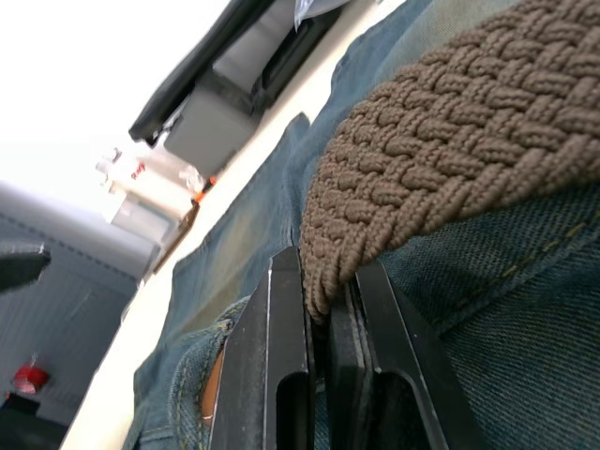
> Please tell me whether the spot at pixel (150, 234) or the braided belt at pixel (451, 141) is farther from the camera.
The spot at pixel (150, 234).
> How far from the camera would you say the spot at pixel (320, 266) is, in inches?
About 2.7 in.
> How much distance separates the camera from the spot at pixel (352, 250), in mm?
About 63 mm.
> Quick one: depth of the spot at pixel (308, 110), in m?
About 0.425 m.
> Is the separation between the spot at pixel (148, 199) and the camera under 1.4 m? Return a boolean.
True
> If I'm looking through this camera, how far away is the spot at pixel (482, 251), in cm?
About 9.0 cm.
